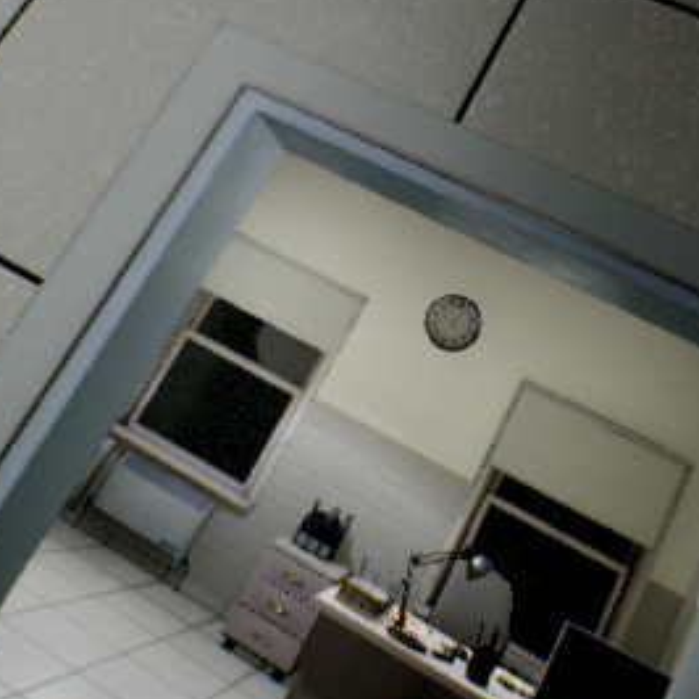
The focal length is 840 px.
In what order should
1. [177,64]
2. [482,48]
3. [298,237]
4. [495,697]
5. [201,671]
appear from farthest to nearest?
[298,237]
[201,671]
[495,697]
[177,64]
[482,48]

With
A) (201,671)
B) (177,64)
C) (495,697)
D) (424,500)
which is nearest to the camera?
(177,64)

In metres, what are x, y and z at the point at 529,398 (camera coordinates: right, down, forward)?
(1.35, 0.32, 6.24)

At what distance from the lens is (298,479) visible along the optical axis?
21.5ft

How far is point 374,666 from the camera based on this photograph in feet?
13.4

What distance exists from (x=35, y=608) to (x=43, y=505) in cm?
371

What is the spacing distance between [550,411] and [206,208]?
195 inches

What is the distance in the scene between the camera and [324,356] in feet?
22.2

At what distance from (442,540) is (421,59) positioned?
513 centimetres

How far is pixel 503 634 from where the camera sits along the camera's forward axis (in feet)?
17.8

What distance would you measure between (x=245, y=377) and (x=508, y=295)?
2.15 m

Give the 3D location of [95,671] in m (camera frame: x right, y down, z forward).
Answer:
(-1.18, 1.50, 4.69)

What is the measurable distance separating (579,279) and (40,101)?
3.60 ft

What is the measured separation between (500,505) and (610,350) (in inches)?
54.7

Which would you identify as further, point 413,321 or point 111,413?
point 413,321

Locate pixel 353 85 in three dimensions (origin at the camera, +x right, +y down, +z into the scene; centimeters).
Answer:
(1, -49, 151)

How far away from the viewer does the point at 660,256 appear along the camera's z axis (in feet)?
4.43

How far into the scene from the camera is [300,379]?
22.5 feet

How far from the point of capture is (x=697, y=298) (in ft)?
4.42

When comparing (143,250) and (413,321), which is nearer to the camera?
(143,250)

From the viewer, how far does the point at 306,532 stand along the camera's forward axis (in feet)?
20.2

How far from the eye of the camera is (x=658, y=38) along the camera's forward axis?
144 cm

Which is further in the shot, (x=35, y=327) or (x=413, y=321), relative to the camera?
(x=413, y=321)
